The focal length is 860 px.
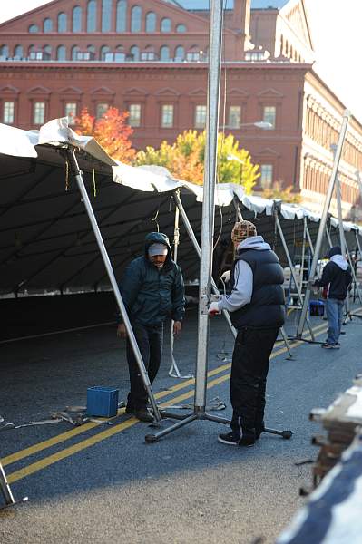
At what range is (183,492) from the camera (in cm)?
631

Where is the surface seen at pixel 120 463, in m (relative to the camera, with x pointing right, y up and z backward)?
(-0.50, -1.58, -7.04)

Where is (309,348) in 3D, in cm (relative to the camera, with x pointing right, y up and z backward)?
(241, -143, -1605)

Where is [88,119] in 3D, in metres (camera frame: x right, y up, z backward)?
(-7.45, 12.30, -69.00)

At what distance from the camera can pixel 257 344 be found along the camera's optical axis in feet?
25.5

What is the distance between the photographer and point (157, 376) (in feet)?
38.3

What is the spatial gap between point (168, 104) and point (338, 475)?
7855 cm

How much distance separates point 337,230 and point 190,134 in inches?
1479

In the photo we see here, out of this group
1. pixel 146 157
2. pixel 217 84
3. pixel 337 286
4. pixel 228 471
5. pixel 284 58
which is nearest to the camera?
pixel 228 471

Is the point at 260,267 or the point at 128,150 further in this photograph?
the point at 128,150

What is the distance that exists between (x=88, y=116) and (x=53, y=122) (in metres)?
62.1

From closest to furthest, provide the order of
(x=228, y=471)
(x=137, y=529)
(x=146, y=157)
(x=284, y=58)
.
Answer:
(x=137, y=529)
(x=228, y=471)
(x=146, y=157)
(x=284, y=58)

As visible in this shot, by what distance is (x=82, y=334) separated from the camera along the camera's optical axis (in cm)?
1677

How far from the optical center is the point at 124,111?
7888 cm

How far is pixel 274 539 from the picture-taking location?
17.7 feet

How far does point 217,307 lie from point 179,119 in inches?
2870

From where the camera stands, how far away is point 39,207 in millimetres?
14164

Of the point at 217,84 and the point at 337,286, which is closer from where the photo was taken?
the point at 217,84

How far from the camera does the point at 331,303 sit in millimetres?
16344

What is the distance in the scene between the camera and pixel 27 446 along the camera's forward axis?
7.52 metres

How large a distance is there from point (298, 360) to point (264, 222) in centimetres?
1179

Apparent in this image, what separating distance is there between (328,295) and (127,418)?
8.34 metres

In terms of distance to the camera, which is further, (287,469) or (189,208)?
(189,208)
